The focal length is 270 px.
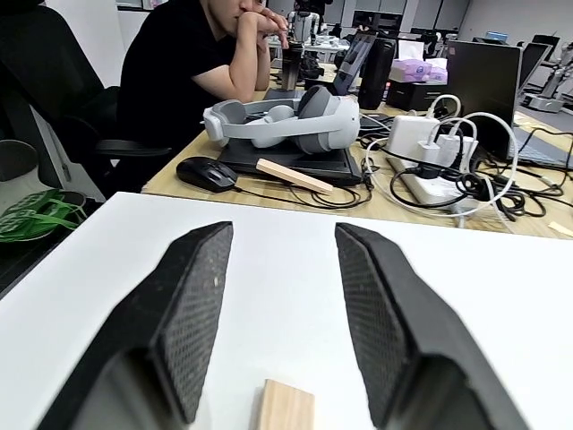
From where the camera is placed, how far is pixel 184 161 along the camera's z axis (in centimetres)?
44.6

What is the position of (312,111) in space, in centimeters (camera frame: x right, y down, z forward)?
(4.7, -19.0, 46.5)

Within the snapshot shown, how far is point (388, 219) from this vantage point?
15.98 inches

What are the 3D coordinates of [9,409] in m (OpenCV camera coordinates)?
(-0.183, 0.125, 0.174)

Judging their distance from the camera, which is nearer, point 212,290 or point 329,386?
point 212,290

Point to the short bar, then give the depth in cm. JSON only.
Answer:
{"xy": [286, 408], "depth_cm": 18.9}

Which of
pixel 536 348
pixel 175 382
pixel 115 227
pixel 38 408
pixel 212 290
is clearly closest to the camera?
pixel 175 382

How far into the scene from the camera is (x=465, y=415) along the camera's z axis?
0.145 feet

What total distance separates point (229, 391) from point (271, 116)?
17.84 inches

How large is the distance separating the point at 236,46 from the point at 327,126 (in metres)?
0.53

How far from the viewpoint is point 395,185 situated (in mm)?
477

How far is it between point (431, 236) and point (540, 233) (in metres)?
0.19

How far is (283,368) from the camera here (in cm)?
21.1

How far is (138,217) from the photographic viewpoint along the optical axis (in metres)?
0.35

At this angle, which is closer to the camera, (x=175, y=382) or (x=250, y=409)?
(x=175, y=382)

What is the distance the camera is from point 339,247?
0.307 feet

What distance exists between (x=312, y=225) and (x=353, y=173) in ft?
0.55

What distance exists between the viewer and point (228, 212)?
370 mm
